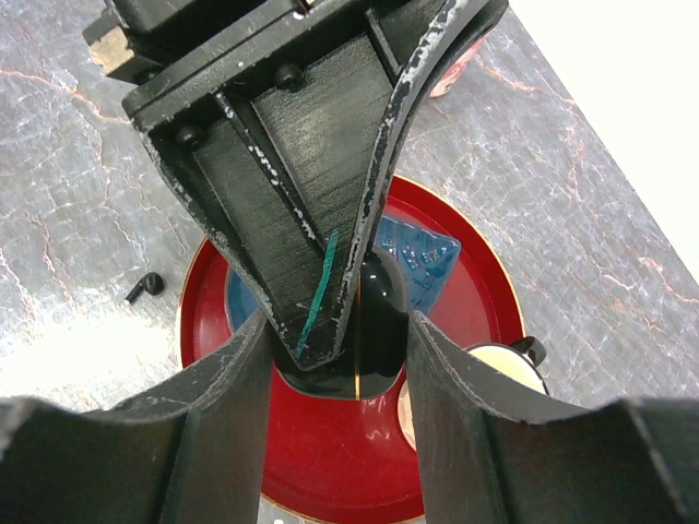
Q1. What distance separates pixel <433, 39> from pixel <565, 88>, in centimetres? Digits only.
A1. 60.1

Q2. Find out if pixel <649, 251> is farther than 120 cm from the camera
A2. No.

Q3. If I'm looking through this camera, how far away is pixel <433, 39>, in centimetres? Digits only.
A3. 8.8

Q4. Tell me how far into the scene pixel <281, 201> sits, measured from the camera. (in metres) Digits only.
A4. 0.114

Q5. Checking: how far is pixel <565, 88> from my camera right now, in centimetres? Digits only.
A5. 58.2

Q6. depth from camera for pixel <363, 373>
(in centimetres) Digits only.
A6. 13.5

